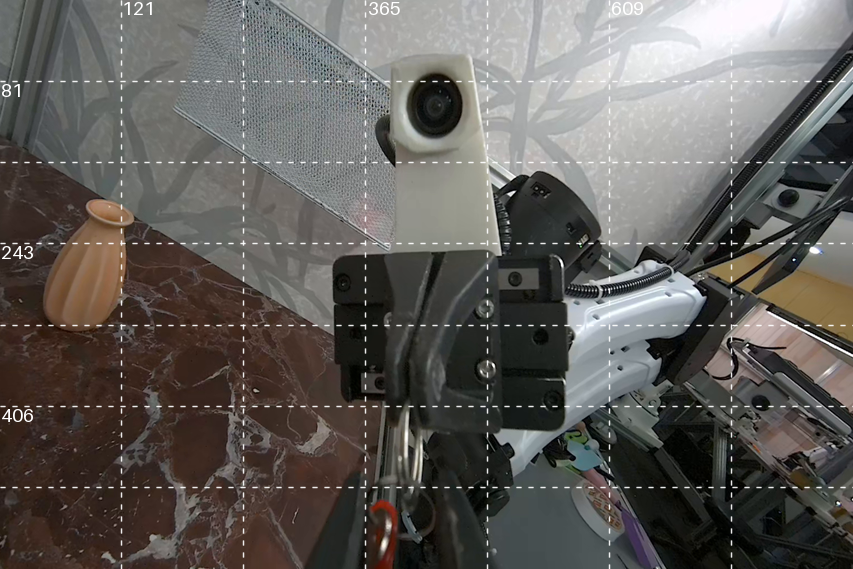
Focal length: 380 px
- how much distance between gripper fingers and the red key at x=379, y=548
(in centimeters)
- The distance from the fingertips to the red key at x=379, y=548 is 2.6 centimeters.
